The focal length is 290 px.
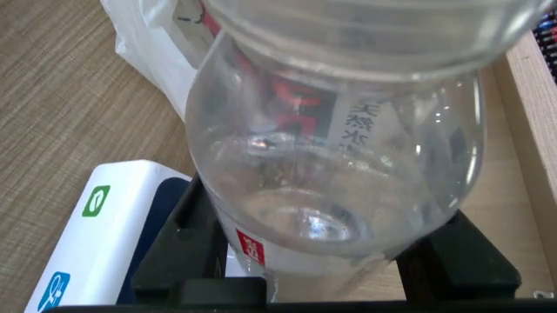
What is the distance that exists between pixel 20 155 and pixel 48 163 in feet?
0.042

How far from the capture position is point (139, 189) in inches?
6.39

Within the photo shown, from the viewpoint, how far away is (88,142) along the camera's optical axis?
0.597 ft

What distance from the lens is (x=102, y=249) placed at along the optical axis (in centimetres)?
14.6

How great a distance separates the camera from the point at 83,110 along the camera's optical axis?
182mm

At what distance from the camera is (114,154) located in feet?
0.649

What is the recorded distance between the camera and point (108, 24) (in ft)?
0.672

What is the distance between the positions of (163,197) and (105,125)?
0.223ft

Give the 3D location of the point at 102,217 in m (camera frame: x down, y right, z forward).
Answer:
(0.035, -0.098, 0.157)

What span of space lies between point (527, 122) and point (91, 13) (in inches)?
14.28

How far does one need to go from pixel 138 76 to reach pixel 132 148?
5.8 cm

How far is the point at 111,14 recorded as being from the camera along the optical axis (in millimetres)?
201

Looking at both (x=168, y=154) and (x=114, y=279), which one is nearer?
(x=114, y=279)

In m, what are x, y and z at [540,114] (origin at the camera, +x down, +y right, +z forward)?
(-0.036, 0.231, 0.249)

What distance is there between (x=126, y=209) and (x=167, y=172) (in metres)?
0.035

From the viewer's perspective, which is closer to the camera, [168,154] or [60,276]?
[60,276]

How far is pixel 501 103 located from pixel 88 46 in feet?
1.281

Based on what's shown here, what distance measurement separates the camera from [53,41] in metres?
0.173

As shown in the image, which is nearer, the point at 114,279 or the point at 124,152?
the point at 114,279

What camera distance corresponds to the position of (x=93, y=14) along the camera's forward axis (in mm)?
197

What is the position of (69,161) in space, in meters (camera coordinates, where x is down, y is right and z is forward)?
(0.004, -0.127, 0.171)
